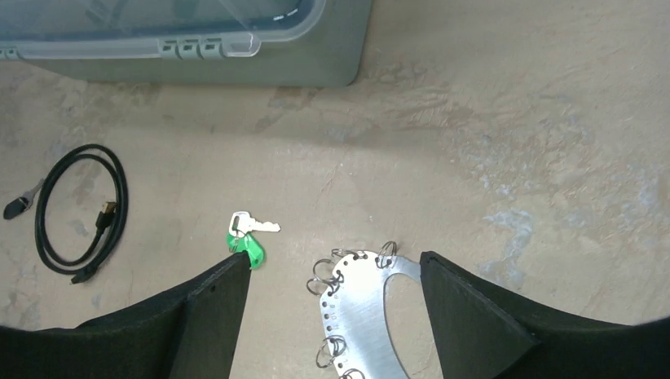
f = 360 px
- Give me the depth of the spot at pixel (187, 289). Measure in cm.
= 10.5
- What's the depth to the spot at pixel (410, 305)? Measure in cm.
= 26.5
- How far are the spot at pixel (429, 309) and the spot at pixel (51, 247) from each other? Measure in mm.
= 494
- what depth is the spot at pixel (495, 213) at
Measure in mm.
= 254
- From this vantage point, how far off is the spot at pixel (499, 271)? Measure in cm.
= 24.6
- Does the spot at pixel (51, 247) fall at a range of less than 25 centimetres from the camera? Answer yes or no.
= No
